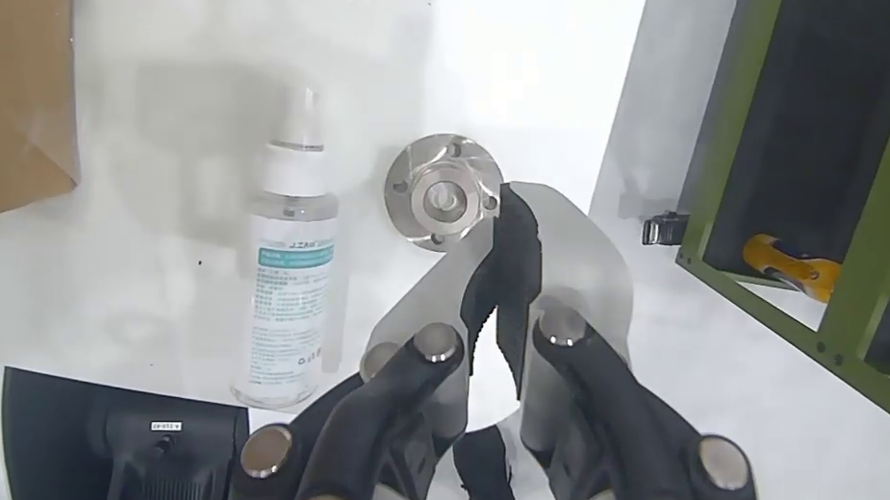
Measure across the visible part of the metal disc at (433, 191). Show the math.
Physical span ≈ 5.4 cm
Edges: (392, 223), (487, 152)
Span in pixels = √((487 − 392)² + (223 − 152)²) = 119 px
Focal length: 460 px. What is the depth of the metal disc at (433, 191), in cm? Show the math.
Depth = focal length × physical span ÷ span in pixels = 460 × 5.4 ÷ 119 = 20.9 cm
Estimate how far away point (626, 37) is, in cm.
21.2
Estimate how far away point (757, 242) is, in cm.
76.4
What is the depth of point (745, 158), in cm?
73.1
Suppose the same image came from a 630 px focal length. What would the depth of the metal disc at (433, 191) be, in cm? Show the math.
Depth = focal length × physical span ÷ span in pixels = 630 × 5.4 ÷ 119 = 28.6 cm
